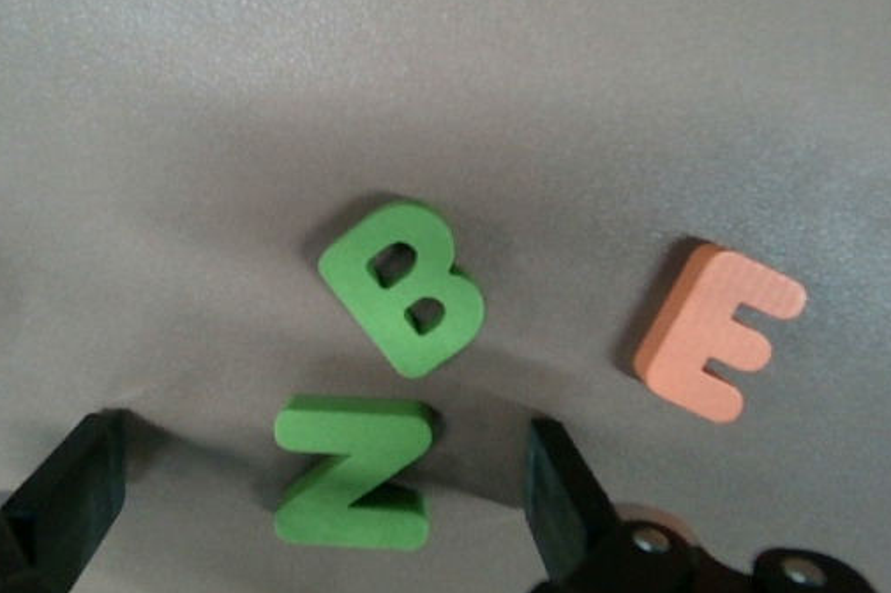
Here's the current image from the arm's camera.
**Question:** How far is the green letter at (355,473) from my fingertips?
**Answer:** 2.9 centimetres

